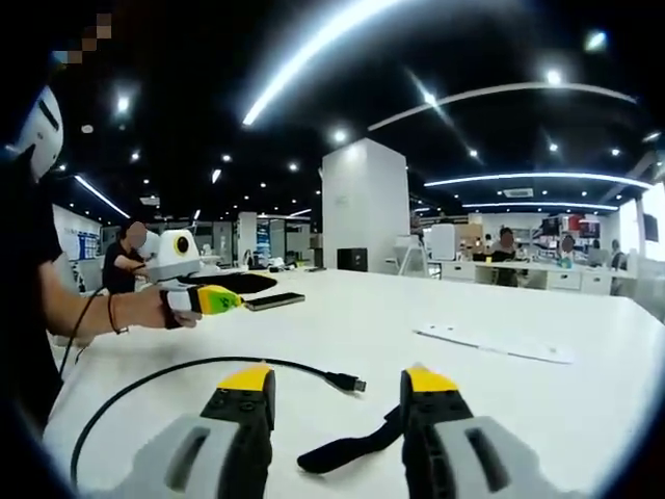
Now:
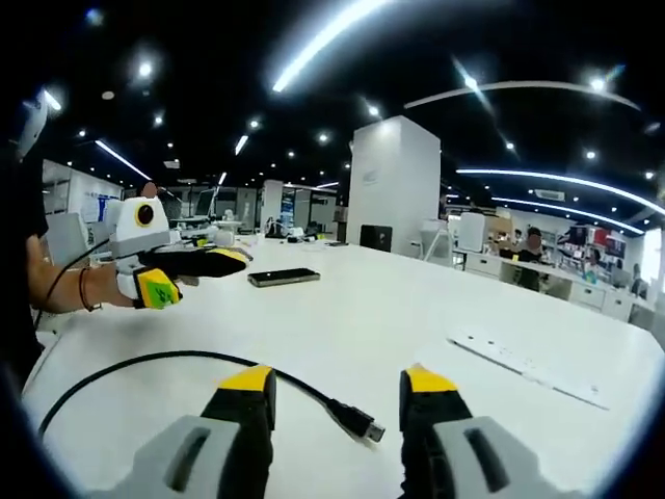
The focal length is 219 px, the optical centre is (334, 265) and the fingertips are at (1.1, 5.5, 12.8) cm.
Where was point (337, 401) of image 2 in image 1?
[331, 373]
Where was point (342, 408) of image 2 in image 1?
[334, 375]
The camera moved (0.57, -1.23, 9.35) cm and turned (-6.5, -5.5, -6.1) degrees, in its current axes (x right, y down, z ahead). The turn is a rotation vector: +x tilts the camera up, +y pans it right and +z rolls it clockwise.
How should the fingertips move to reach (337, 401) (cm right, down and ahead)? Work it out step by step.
Match in image 1: (331, 373)
Lens distortion: too large to triangulate
Depth: about 15.2 cm
Right of the camera: about 0.2 cm
Down from the camera: about 11.0 cm
From the fingertips = (right, down, depth) - fingertips = (0.2, 11.0, 15.2) - (1.1, 5.5, 12.8) = (-0.9, 5.5, 2.4) cm
Would closing now pinch that exact spot? no
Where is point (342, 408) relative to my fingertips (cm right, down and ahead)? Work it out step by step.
Match in image 1: (334, 375)
Lens distortion: too large to triangulate
Depth: about 14.4 cm
Right of the camera: about 0.6 cm
Down from the camera: about 11.1 cm
From the fingertips = (right, down, depth) - fingertips = (0.6, 11.1, 14.4) - (1.1, 5.5, 12.8) = (-0.5, 5.6, 1.6) cm
Would closing now pinch that exact spot? no
